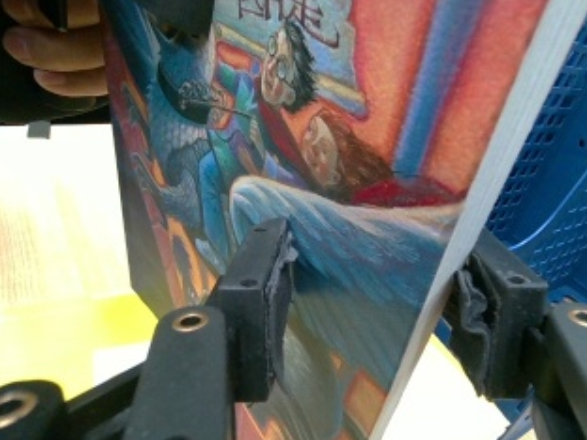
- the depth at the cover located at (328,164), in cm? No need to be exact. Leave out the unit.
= 8
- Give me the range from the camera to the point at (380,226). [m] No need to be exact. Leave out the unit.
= 0.08
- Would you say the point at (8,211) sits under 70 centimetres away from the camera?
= Yep
